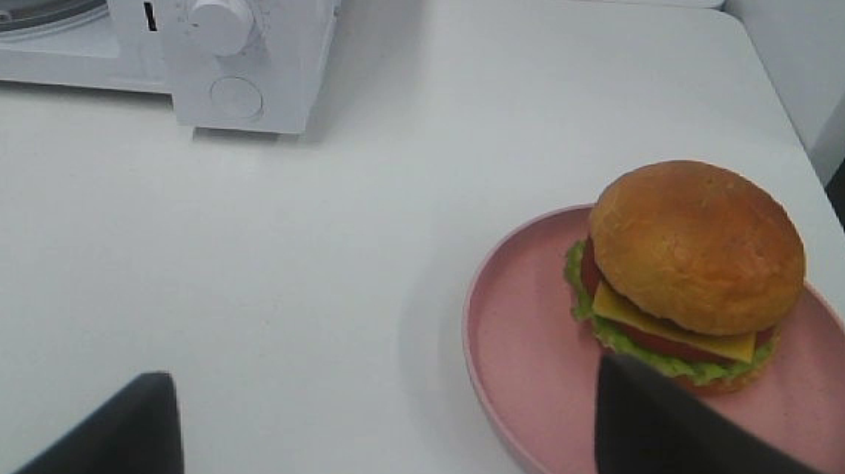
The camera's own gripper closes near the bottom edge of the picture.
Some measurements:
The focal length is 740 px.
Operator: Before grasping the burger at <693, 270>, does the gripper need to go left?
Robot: no
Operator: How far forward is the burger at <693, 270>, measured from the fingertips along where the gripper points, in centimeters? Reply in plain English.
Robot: Estimated 22.5 cm.
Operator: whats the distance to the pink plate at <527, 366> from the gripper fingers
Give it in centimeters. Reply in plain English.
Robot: 30.7 cm, roughly.
